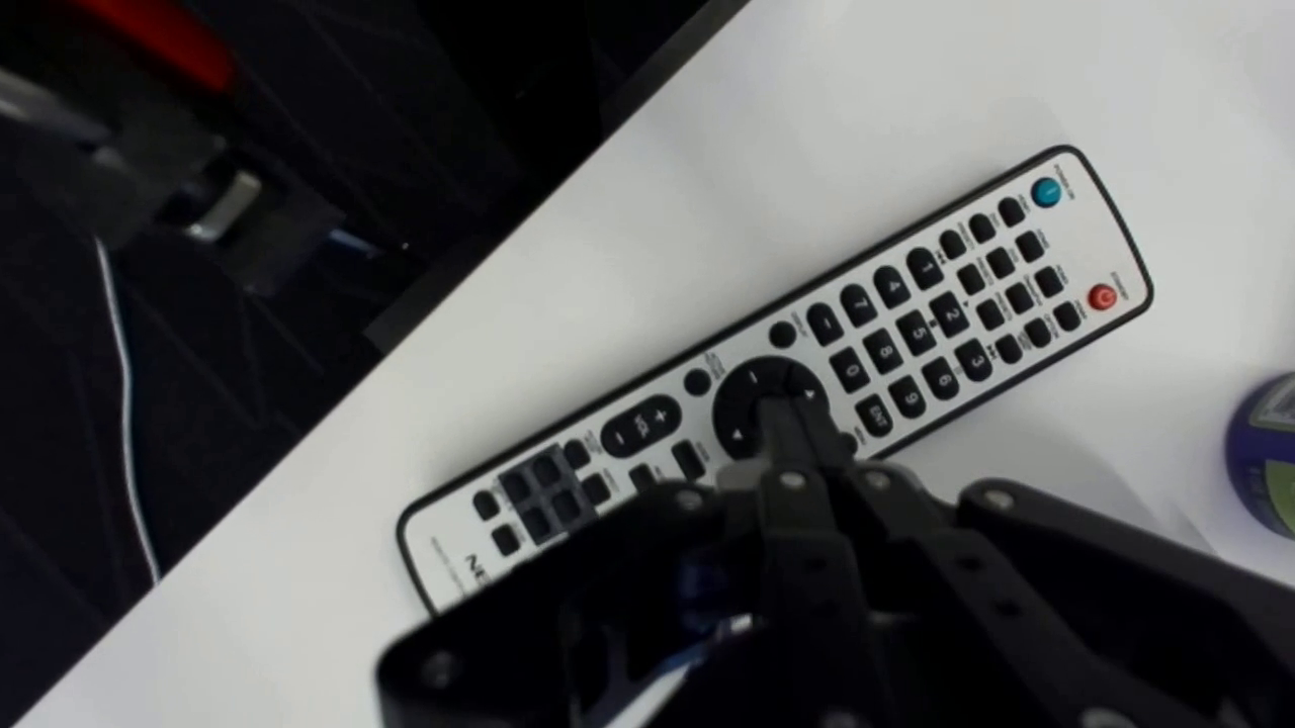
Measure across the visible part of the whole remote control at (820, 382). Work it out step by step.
Real size ≈ 20.5 cm
Edges: (426, 602), (1119, 217)
Size in pixels = √((1119 - 426)² + (602 - 217)²) = 793 px
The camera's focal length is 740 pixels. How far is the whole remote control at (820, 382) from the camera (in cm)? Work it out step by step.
Depth = focal length × real size / size in pixels = 740 × 20.5 / 793 = 19.1 cm
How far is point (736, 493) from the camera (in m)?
0.134
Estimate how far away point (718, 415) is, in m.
0.190
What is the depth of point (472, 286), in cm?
20.1
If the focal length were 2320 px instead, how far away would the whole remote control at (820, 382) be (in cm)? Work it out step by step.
Depth = focal length × real size / size in pixels = 2320 × 20.5 / 793 = 60.0 cm
